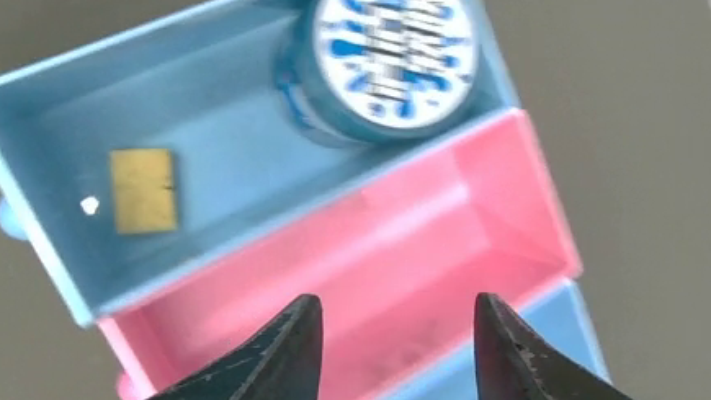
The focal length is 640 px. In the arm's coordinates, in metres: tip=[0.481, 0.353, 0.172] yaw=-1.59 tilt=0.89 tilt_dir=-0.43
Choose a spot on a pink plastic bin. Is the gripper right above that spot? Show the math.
Pink plastic bin: pixel (463, 222)
Going straight down, the gripper lands at: (254, 241)
Error right in the picture ≈ 0.102 m
Error up in the picture ≈ 0.005 m
Picture right, in the arm's axes = (cos(yaw), sin(yaw)) = (cos(-1.59), sin(-1.59)) = (-0.019, -1.000)
Picture up, in the arm's axes = (-sin(yaw), cos(yaw)) = (1.000, -0.019)
Move = error right × picture right + error up × picture up = 0.102 × (-0.019, -1.000) + 0.005 × (1.000, -0.019) = (0.003, -0.102) m
New position = tip + move = (0.481, 0.353) + (0.003, -0.102) = (0.484, 0.251) m
Length of the move = √(0.003² + (-0.102)²) = 0.102 m
Lined up (within 0.02 m)? 0.102 ≥ 0.02, so no
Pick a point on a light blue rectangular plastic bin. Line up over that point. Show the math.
Light blue rectangular plastic bin: pixel (178, 84)
Going straight down, the gripper lands at: (254, 241)
Error right in the picture ≈ -0.030 m
Error up in the picture ≈ 0.065 m
Picture right, in the arm's axes = (cos(yaw), sin(yaw)) = (cos(-1.59), sin(-1.59)) = (-0.019, -1.000)
Picture up, in the arm's axes = (-sin(yaw), cos(yaw)) = (1.000, -0.019)
Move = error right × picture right + error up × picture up = -0.030 × (-0.019, -1.000) + 0.065 × (1.000, -0.019) = (0.066, 0.029) m
New position = tip + move = (0.481, 0.353) + (0.066, 0.029) = (0.547, 0.382) m
Length of the move = √(0.066² + 0.029²) = 0.072 m
Lined up to begin with (within 0.02 m)? 0.072 ≥ 0.02, so no
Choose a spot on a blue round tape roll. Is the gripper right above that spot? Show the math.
Blue round tape roll: pixel (378, 66)
Going straight down, the gripper lands at: (254, 241)
Error right in the picture ≈ 0.026 m
Error up in the picture ≈ 0.067 m
Picture right, in the arm's axes = (cos(yaw), sin(yaw)) = (cos(-1.59), sin(-1.59)) = (-0.019, -1.000)
Picture up, in the arm's axes = (-sin(yaw), cos(yaw)) = (1.000, -0.019)
Move = error right × picture right + error up × picture up = 0.026 × (-0.019, -1.000) + 0.067 × (1.000, -0.019) = (0.067, -0.027) m
New position = tip + move = (0.481, 0.353) + (0.067, -0.027) = (0.548, 0.326) m
Length of the move = √(0.067² + (-0.027)²) = 0.072 m
Lined up (within 0.02 m)? 0.072 ≥ 0.02, so no
